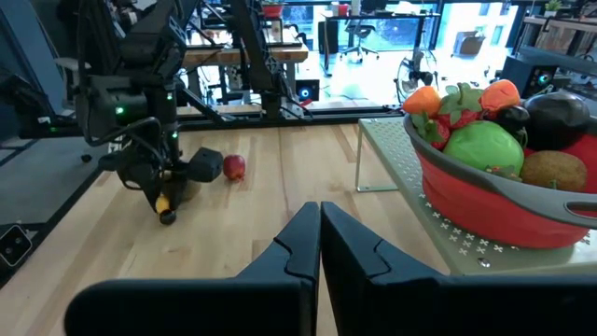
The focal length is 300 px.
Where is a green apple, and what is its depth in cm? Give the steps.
Position in the image: (483, 146)
Opposite edges: (455, 131), (522, 164)
Size in the image = sqrt((522 - 455)^2 + (164 - 131)^2) = 75 px
Real size ≈ 6.1 cm
Distance from the camera = focal length * real size / size in the image = 300 * 6.1 / 75 = 24.4 cm
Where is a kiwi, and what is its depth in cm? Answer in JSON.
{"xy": [552, 170], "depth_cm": 25.5}
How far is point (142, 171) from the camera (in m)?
0.427
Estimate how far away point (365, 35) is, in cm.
352.0
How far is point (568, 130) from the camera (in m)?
0.285
